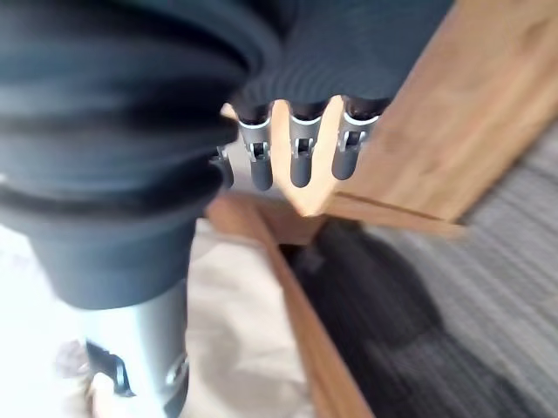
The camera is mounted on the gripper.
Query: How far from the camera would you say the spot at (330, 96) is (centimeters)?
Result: around 8.5 cm
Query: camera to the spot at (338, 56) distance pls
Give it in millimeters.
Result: around 73 mm
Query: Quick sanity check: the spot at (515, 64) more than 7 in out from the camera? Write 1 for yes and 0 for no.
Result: 1
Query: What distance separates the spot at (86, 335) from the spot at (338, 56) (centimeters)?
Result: around 10.4 cm
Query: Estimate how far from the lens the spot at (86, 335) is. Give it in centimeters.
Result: around 7.9 cm
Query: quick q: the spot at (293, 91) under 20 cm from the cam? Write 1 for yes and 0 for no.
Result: 1
